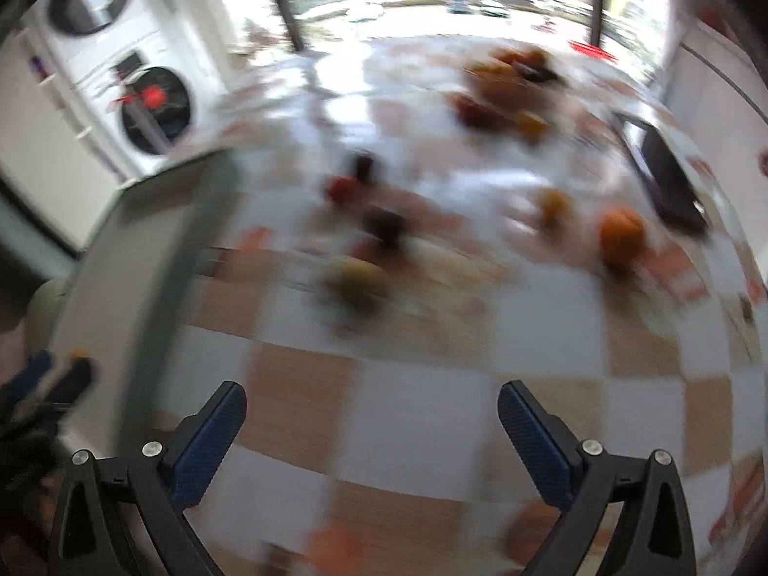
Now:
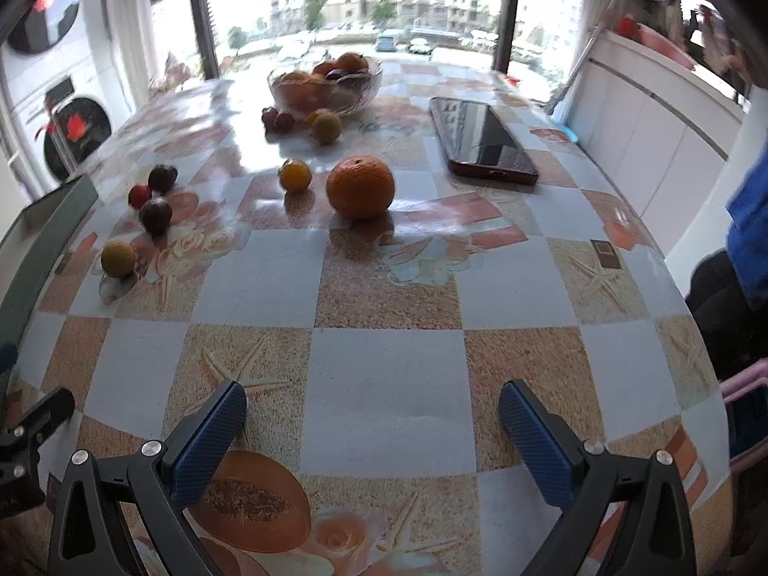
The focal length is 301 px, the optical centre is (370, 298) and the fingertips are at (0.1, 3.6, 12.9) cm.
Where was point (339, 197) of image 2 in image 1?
[612, 249]
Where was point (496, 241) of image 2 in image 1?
[694, 295]
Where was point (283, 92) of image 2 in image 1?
[482, 83]
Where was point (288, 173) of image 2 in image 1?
[550, 201]
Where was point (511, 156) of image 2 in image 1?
[692, 202]
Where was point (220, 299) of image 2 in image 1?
[523, 347]
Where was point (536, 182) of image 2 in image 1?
[706, 230]
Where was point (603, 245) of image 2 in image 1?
[744, 297]
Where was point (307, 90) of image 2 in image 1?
[509, 89]
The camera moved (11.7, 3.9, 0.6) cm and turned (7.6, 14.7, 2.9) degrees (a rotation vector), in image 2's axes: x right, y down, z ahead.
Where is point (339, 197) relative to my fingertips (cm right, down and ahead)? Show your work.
Same point in image 1: (612, 249)
Lens distortion: too large to triangulate
Depth by eye ≈ 15.5 cm
Right of the camera ≈ -1.7 cm
Down from the camera ≈ -5.4 cm
From the fingertips = (right, down, depth) − fingertips = (-1.7, -5.4, 15.5) − (0.1, 3.6, 12.9) = (-1.8, -9.0, 2.6) cm
Between the fingers? no
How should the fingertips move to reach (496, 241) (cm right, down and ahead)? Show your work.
Same point in image 1: (694, 295)
Lens distortion: too large to triangulate
Depth by eye ≈ 16.0 cm
Right of the camera ≈ 7.2 cm
Down from the camera ≈ -3.3 cm
From the fingertips = (right, down, depth) − fingertips = (7.2, -3.3, 16.0) − (0.1, 3.6, 12.9) = (7.1, -6.9, 3.1) cm
Between the fingers? no
